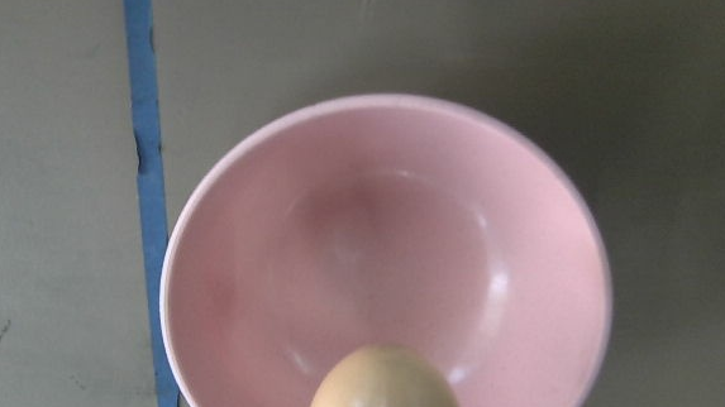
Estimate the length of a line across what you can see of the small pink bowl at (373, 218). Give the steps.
True size: about 13.2 cm
Edges: (161, 288), (608, 275)
Size in pixels = sqrt((608 - 161)^2 + (288 - 275)^2) = 447 px
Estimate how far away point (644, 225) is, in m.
0.220
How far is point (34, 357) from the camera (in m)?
0.248
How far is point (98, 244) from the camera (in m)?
0.232
